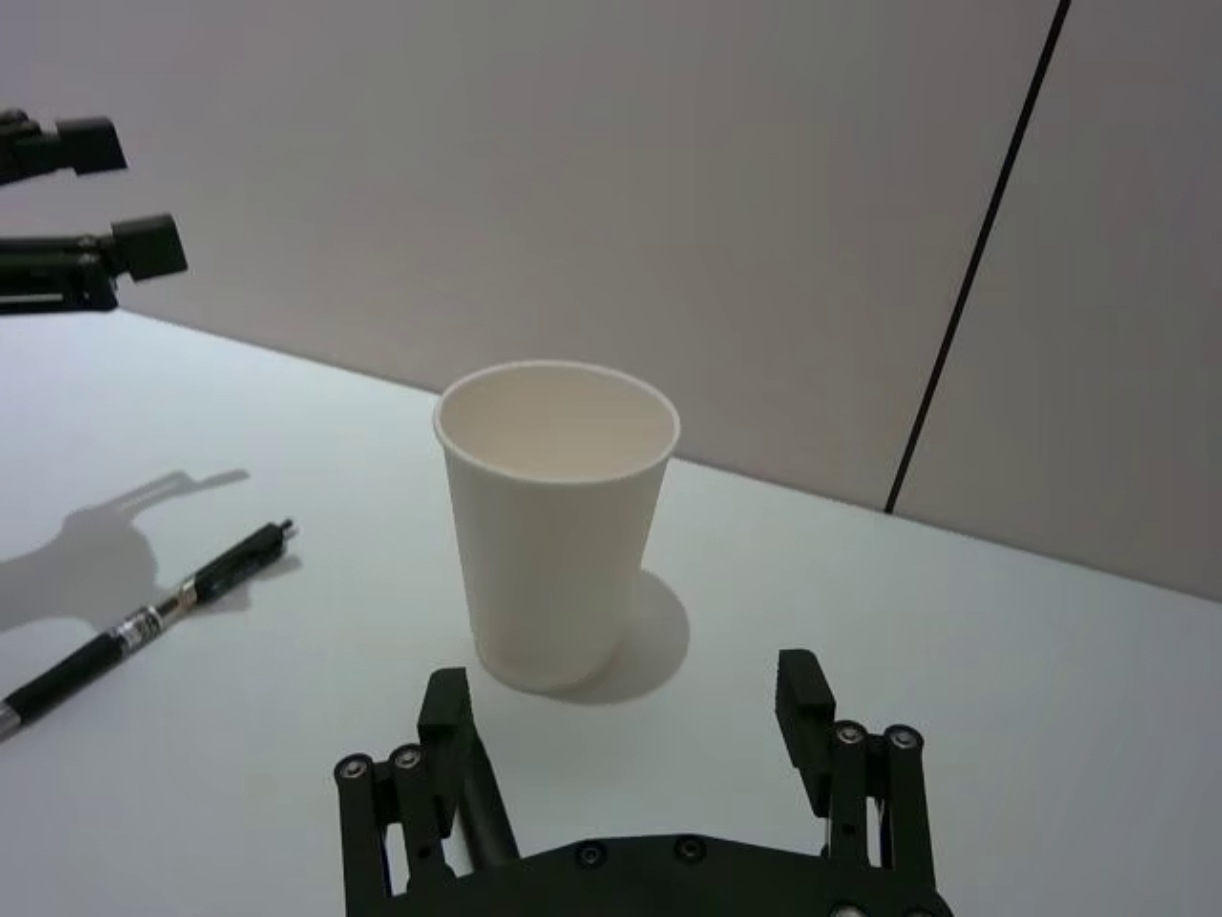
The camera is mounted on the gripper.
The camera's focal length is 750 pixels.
the plain white tapered cup located at (556, 522) real width ... 7.4 centimeters
the plain white tapered cup located at (556, 522) camera range ... 24.7 centimeters
range the black pen located at (151, 616) to the plain white tapered cup located at (556, 522) ... 19.2 centimeters
true length of the plain white tapered cup located at (556, 522) ... 13.0 centimeters
